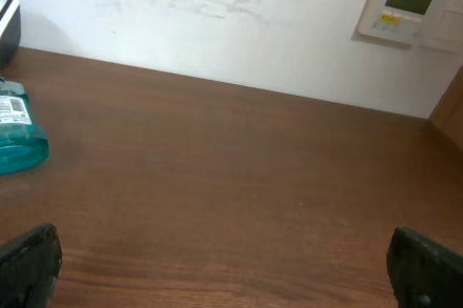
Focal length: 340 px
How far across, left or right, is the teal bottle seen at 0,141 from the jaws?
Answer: left by 20.5 cm
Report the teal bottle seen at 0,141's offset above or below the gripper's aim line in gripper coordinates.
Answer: down by 7.7 cm
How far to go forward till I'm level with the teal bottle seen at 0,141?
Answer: 19.9 cm
